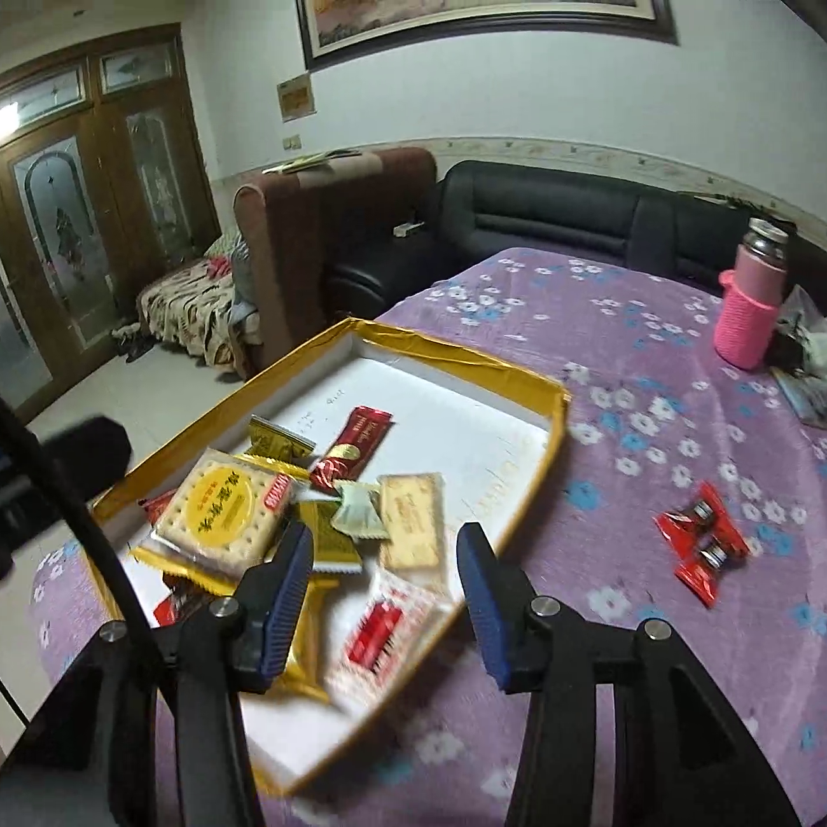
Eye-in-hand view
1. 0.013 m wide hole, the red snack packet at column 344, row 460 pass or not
nope
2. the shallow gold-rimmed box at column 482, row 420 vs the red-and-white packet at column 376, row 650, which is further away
shallow gold-rimmed box
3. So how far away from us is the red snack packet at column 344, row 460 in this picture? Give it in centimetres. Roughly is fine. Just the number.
28
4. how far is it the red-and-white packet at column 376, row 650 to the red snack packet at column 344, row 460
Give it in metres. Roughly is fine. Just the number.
0.14
